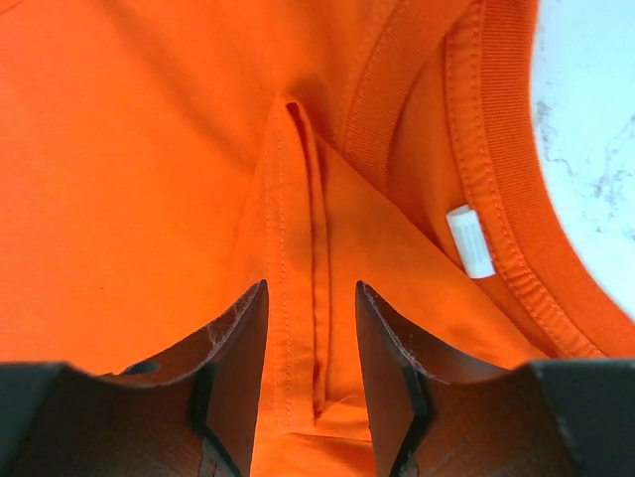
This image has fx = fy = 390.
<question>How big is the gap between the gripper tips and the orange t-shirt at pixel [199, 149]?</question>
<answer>8.0 centimeters</answer>
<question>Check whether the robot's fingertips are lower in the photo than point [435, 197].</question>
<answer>yes</answer>
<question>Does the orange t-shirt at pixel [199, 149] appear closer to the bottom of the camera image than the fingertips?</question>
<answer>no</answer>
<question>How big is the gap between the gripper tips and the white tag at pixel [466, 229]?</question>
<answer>6.4 centimeters</answer>
